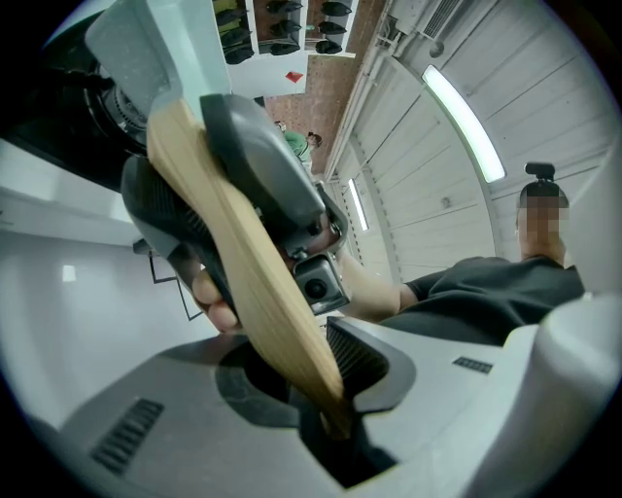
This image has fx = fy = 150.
Is point (x=398, y=185) more distant from the camera than 1 metre? Answer yes or no.
yes
What's the as-the-crow-flies distance from point (x=344, y=129) to point (x=404, y=138) in m?
1.38
Tell me: point (x=344, y=129) or point (x=359, y=185), which is nearer the camera?
point (x=344, y=129)
What's the z-distance of point (x=373, y=145) from the camera in m?
2.46
Is point (x=390, y=120) nearer the camera than point (x=374, y=143) is? Answer yes or no.
yes
